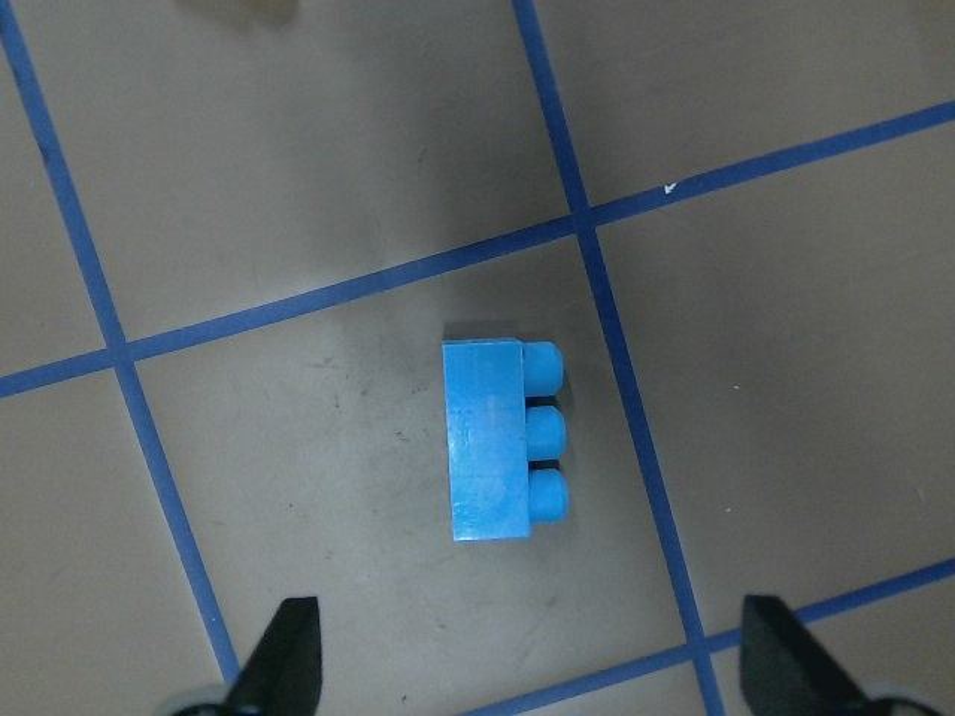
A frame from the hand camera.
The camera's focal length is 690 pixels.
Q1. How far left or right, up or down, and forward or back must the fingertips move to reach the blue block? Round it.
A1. left: 1 cm, then up: 0 cm, then forward: 17 cm

